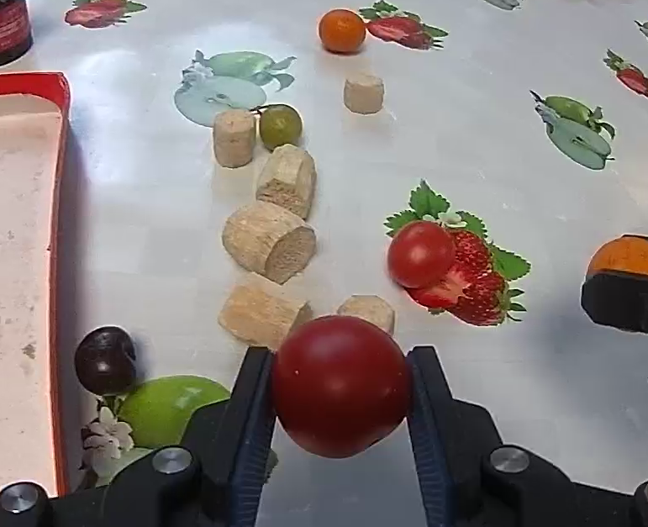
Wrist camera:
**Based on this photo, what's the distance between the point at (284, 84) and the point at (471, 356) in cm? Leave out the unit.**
22.2

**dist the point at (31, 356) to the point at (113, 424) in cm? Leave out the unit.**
5.0

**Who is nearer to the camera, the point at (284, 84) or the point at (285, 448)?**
point at (285, 448)

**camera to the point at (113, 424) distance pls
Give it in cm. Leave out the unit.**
19.3

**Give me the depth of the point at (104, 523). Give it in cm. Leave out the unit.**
6.6

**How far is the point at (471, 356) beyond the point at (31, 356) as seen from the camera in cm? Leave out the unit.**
3.3

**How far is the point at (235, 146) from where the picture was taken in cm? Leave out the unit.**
27.7

